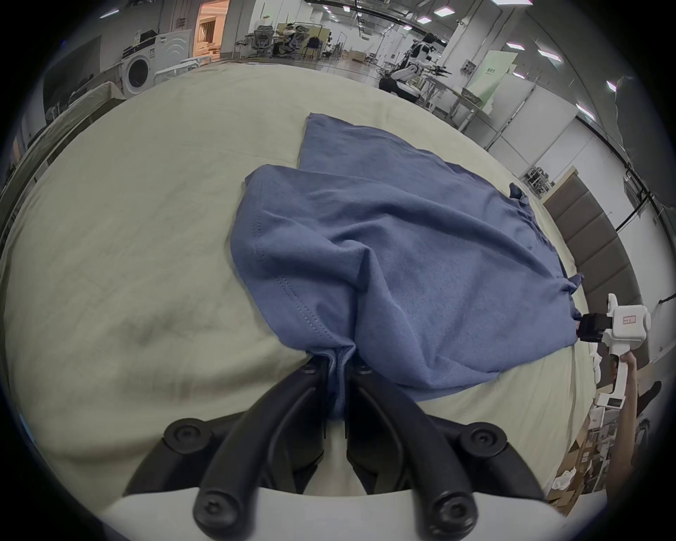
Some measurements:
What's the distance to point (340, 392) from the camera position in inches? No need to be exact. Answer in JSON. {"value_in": 3}
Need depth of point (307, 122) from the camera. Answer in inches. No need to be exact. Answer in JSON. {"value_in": 8}
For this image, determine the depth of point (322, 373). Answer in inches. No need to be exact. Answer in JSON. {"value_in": 3}
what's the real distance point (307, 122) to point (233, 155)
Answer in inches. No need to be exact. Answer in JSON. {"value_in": 4}
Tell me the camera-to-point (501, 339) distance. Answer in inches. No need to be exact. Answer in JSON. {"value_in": 6}
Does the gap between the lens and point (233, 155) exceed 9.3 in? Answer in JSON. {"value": false}
